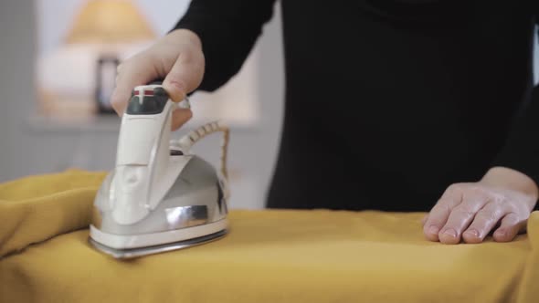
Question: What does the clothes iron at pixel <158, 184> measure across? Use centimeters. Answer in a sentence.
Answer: Side to side, the width of the clothes iron at pixel <158, 184> is about 11.7 centimeters.

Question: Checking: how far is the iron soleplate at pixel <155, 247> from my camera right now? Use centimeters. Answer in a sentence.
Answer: Relative to the camera, the iron soleplate at pixel <155, 247> sits at a depth of 74.1 centimeters.

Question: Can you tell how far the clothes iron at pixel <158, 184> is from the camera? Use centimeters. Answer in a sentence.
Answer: The camera is separated from the clothes iron at pixel <158, 184> by 76.2 centimeters.

